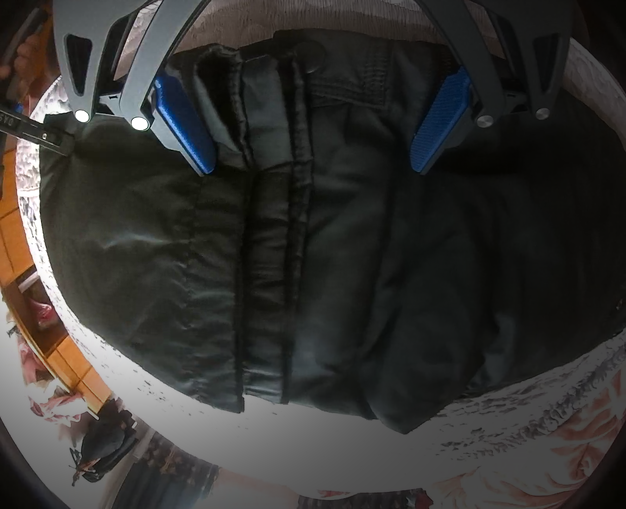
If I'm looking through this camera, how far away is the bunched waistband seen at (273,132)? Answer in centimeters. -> About 9.7 cm
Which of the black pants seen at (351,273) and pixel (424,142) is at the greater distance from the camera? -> The black pants seen at (351,273)
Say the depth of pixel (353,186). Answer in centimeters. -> About 11.0 cm
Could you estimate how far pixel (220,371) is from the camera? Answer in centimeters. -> About 10.4 cm
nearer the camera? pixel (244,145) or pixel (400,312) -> Pixel (244,145)
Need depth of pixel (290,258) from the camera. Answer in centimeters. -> About 11.5 cm
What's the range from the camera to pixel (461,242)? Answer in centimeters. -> About 9.8 cm
